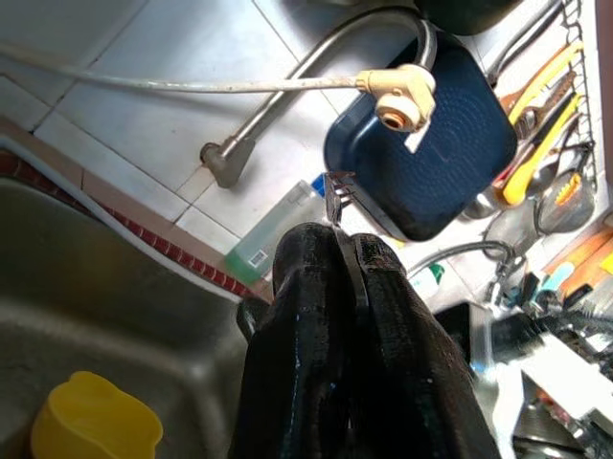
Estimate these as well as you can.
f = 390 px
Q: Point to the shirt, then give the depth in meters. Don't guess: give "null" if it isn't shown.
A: null
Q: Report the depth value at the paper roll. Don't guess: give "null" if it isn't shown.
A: null
Q: Between the spot at <386, 49> and the yellow cup, which is nearer the lens? Don't guess: give "null" if it isn't shown.
A: the yellow cup
